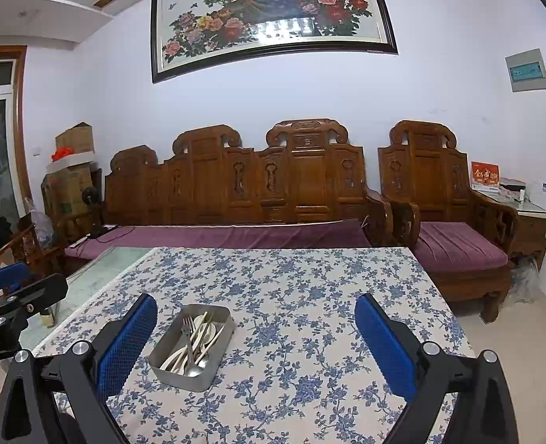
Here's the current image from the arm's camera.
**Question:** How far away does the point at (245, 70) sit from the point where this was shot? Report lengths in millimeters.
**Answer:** In camera coordinates, the point at (245, 70) has a depth of 1434 mm.

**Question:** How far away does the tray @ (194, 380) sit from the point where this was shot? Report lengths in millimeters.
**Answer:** In camera coordinates, the tray @ (194, 380) has a depth of 343 mm.

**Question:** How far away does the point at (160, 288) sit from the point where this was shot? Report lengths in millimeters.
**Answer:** In camera coordinates, the point at (160, 288) has a depth of 702 mm.

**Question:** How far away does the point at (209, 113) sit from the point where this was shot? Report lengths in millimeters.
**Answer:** In camera coordinates, the point at (209, 113) has a depth of 1568 mm.

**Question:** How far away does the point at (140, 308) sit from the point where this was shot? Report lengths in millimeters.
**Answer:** In camera coordinates, the point at (140, 308) has a depth of 93 mm.

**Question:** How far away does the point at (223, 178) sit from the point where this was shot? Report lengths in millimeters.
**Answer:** In camera coordinates, the point at (223, 178) has a depth of 1611 mm.

